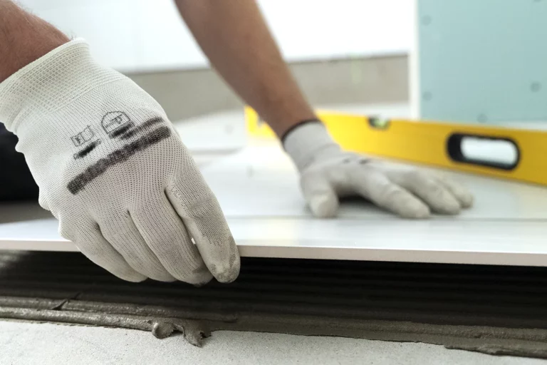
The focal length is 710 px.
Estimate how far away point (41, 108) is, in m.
0.580
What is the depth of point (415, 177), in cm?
69.8
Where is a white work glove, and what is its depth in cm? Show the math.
Pixel: (366, 178)
Edge pixels: (285, 150), (470, 205)
Size in the image = sqrt((470 - 285)**2 + (205 - 150)**2) = 193 px
Physical size ~ 19.3 cm
Depth = focal length * physical size / size in the image = 710 * 19.3 / 193 = 71.0 cm
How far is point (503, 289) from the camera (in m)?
0.620
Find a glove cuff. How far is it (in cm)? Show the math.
Pixel: (309, 144)
Edge pixels: (283, 147), (337, 143)
Size in the image = sqrt((337 - 283)**2 + (147 - 143)**2) = 54 px
Physical size ~ 5.9 cm
Depth = focal length * physical size / size in the image = 710 * 5.9 / 54 = 77.6 cm
